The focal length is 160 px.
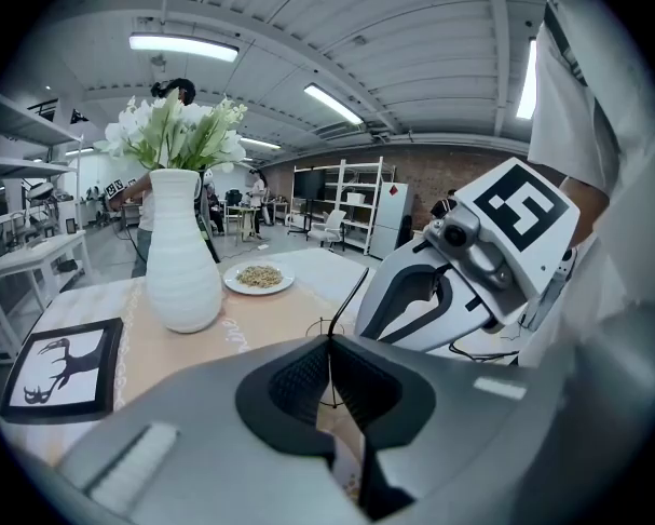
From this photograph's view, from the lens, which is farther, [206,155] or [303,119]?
[303,119]

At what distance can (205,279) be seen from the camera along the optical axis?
17.6 cm

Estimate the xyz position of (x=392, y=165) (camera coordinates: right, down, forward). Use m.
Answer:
(1.472, -2.184, 3.190)

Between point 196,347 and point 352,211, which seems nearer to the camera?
point 196,347

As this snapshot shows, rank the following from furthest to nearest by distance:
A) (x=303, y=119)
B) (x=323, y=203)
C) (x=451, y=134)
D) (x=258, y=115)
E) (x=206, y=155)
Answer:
(x=323, y=203)
(x=303, y=119)
(x=258, y=115)
(x=451, y=134)
(x=206, y=155)

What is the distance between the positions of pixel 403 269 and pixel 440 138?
147.67 inches

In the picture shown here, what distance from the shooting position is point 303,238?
156.43 inches

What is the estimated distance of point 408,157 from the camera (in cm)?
292.5

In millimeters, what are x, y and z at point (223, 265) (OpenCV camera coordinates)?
(-263, 9, 373)

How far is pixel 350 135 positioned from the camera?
124.80 inches

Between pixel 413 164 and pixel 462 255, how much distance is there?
3.892 m

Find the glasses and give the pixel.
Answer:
(353, 296)

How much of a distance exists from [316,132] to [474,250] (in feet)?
15.107

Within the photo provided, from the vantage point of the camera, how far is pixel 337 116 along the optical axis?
105.34 inches

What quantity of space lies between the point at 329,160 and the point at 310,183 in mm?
1101

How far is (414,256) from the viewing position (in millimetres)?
133

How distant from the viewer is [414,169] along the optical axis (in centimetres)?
290.2

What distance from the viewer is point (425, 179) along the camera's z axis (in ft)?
9.220
